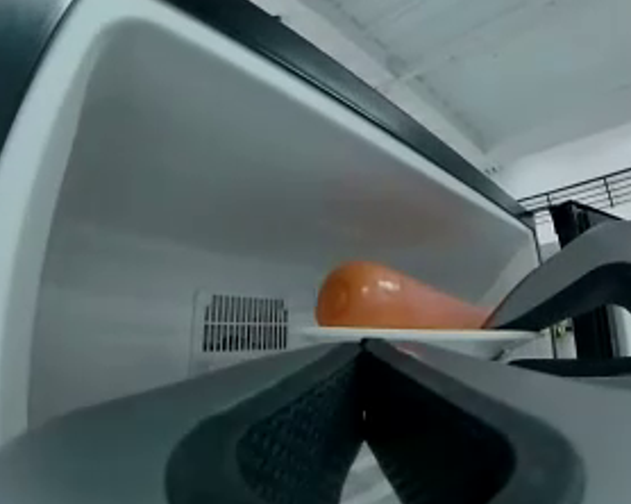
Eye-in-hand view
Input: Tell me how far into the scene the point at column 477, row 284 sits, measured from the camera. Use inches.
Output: It's 12.7 inches away.
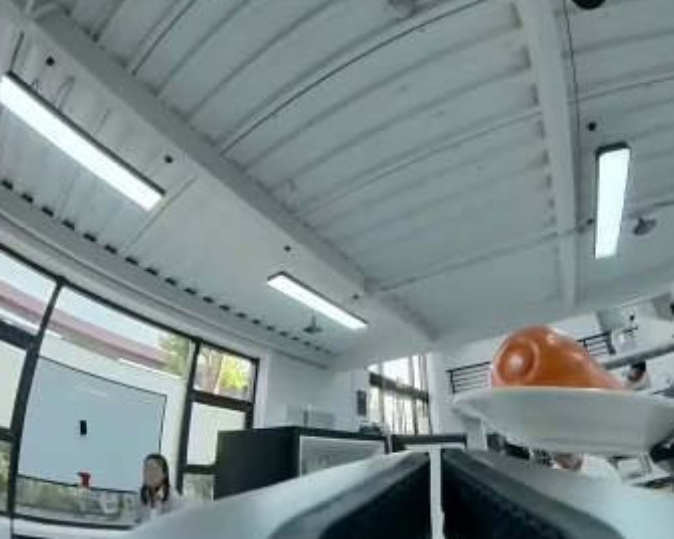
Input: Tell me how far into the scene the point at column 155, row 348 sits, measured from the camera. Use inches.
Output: It's 133.6 inches away.
